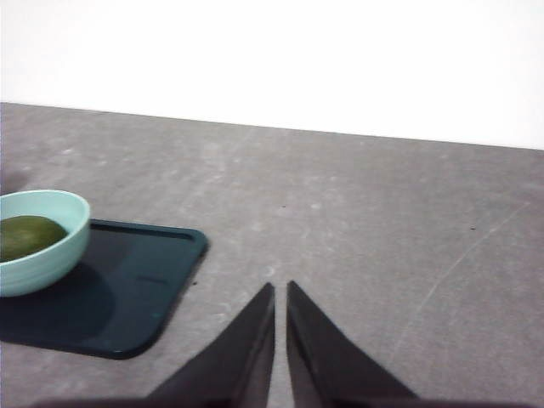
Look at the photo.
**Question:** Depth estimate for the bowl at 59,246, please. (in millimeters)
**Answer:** Approximately 313 mm.

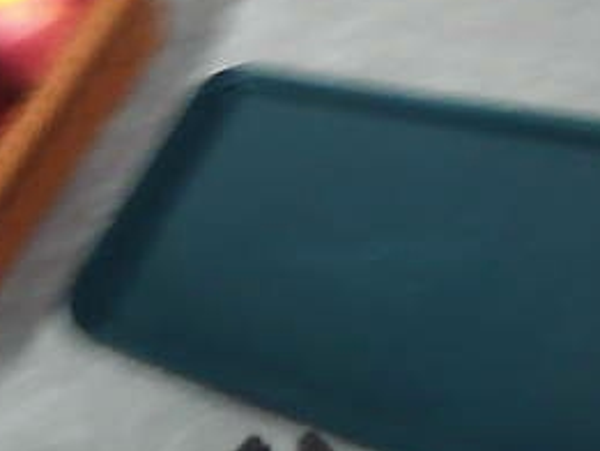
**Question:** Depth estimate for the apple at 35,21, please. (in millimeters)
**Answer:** Approximately 517 mm.

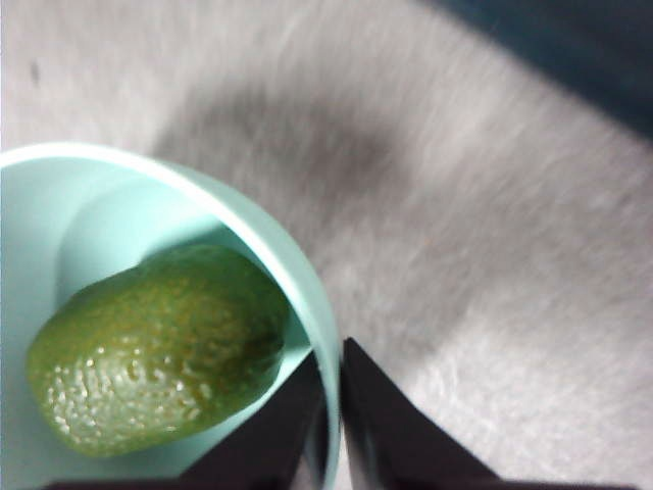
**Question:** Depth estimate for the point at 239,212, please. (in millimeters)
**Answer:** Approximately 96 mm.

